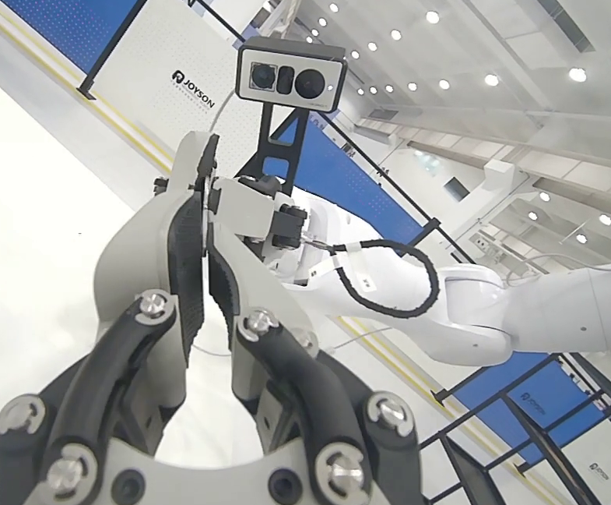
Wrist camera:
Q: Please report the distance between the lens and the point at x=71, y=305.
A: roughly 0.32 m
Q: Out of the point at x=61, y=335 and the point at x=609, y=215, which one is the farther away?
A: the point at x=609, y=215
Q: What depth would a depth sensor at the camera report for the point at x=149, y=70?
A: roughly 2.62 m
